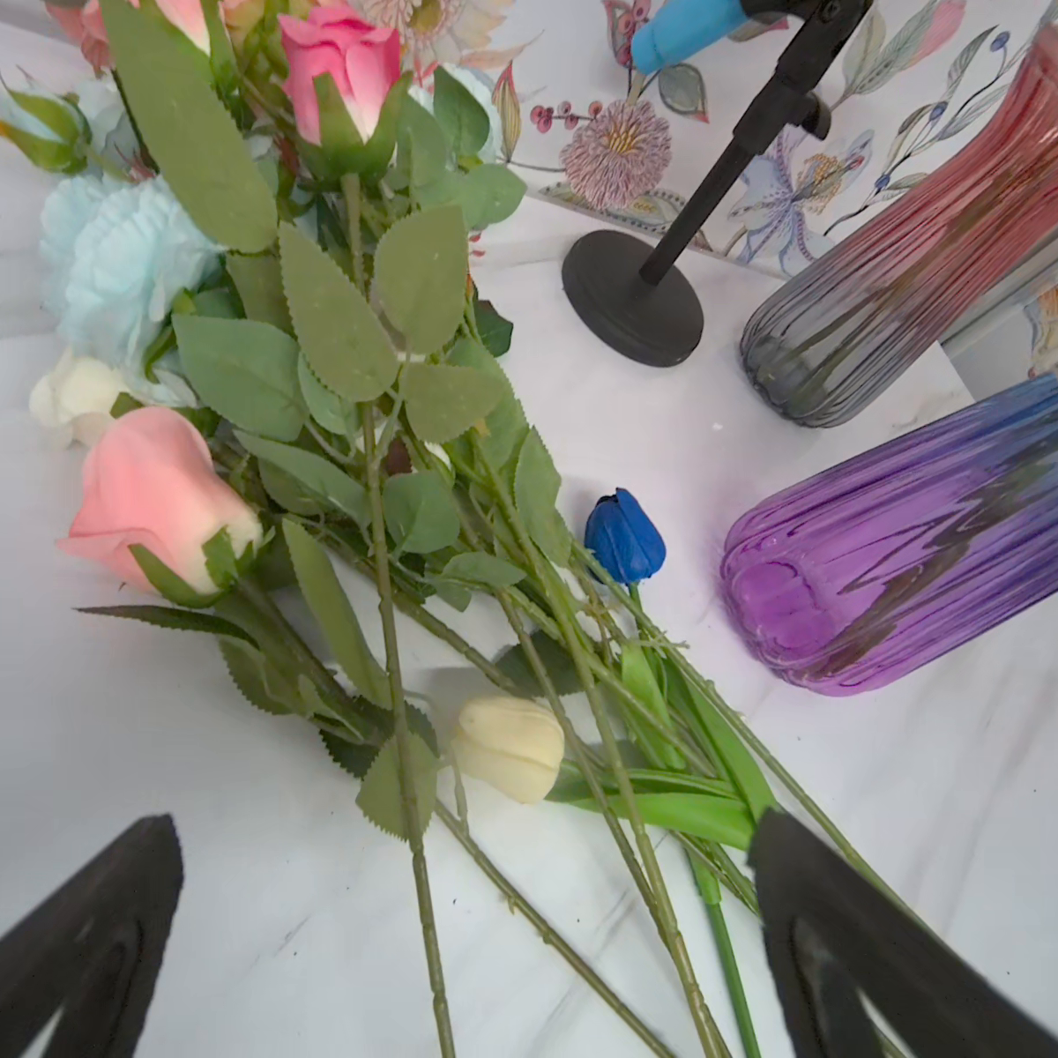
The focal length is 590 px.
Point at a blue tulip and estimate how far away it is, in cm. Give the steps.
Location: (620, 534)
Opposite edges: (597, 502), (648, 577)
Size in the image = √((648 - 597)² + (577 - 502)²) = 91 px
Real size ≈ 4.1 cm
Distance from the camera = focal length × real size / size in the image = 590 × 4.1 / 91 = 26.6 cm
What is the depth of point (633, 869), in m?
0.221
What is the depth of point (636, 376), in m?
0.393
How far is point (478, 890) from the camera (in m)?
0.215
